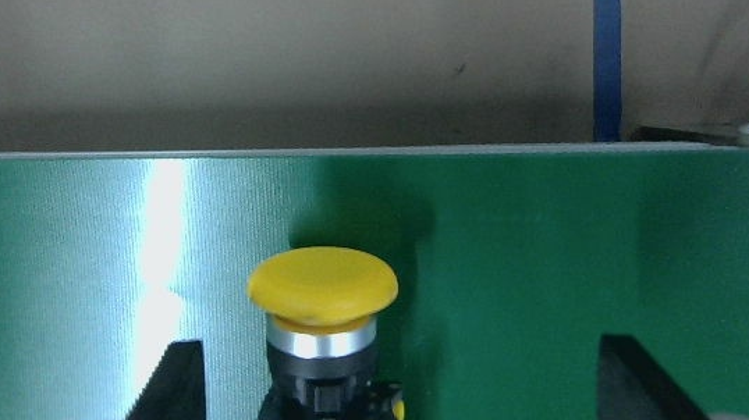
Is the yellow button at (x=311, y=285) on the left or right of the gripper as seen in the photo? left
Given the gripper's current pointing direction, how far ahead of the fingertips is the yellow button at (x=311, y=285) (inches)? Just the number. 0.3
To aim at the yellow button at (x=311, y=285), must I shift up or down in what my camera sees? up
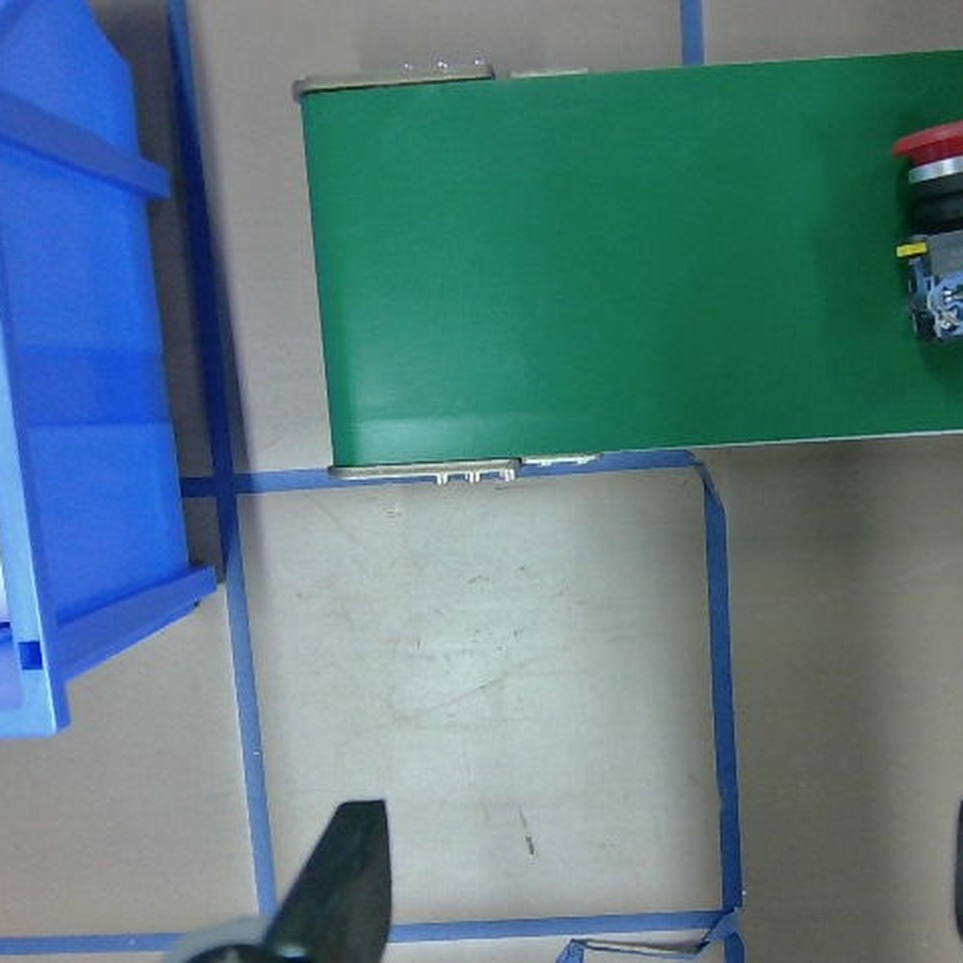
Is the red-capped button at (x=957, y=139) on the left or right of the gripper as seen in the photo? right
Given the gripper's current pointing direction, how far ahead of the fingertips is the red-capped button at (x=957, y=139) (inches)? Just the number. 8.5
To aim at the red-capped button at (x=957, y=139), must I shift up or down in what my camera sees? up
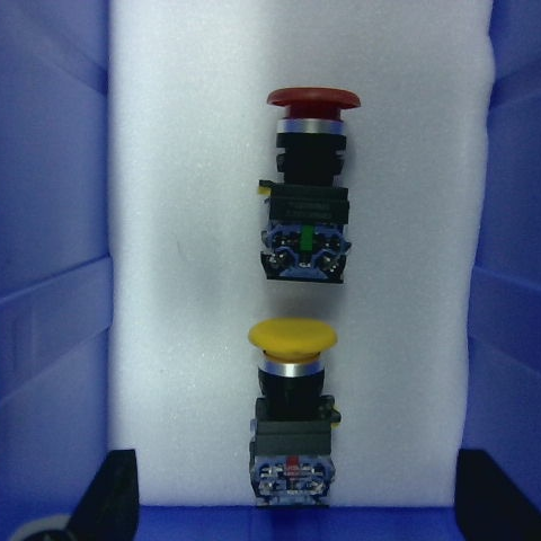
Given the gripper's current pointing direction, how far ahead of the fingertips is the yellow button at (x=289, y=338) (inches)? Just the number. 2.5
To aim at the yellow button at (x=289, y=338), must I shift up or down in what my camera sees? up
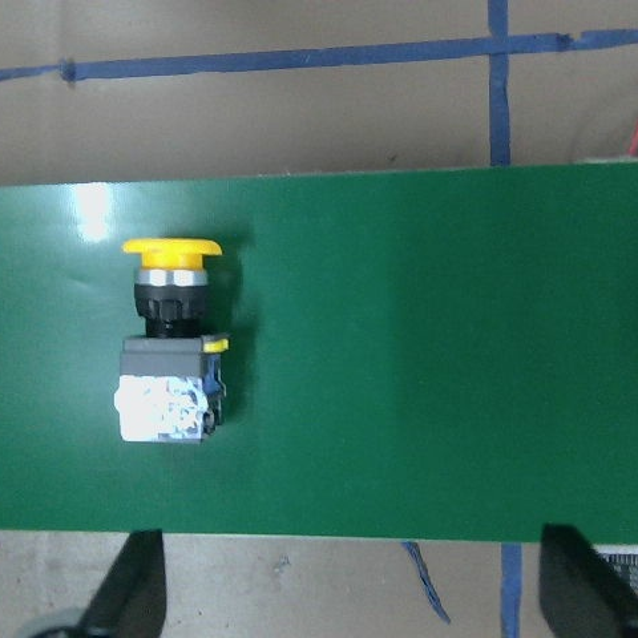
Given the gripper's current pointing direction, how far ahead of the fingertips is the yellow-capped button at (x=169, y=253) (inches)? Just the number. 3.7
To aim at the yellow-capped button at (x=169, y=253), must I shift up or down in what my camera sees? up
